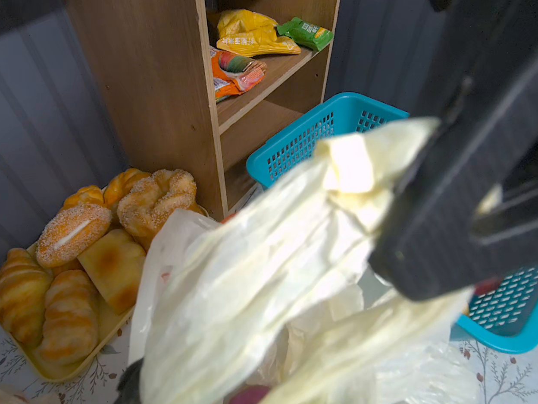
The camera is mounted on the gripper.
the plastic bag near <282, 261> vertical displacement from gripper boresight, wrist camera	0.055 m up.
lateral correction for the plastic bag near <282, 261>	Right.
